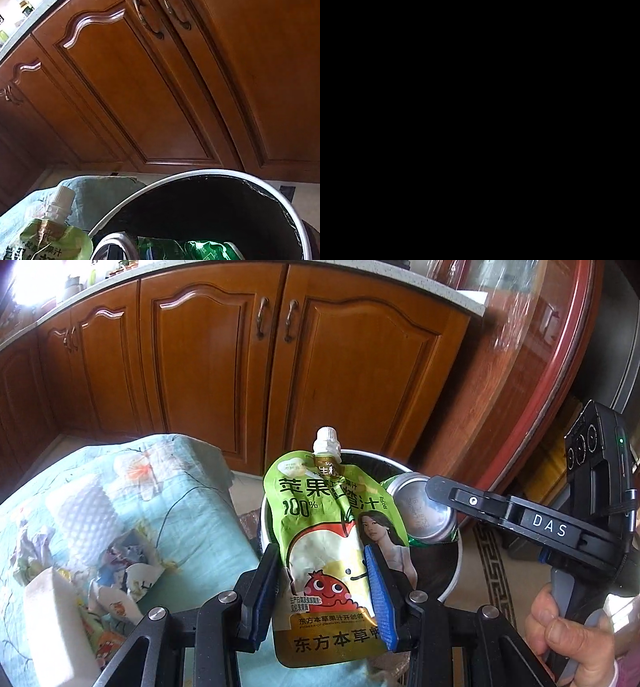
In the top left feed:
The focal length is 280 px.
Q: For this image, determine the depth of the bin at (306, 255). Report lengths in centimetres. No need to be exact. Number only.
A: 13
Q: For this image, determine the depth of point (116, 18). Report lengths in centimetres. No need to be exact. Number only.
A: 63
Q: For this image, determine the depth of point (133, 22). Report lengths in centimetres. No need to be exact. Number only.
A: 62
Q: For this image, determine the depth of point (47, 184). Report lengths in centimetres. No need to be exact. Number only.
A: 153
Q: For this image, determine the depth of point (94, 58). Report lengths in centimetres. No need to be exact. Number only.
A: 77
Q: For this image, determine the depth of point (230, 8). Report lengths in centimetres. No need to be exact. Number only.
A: 50
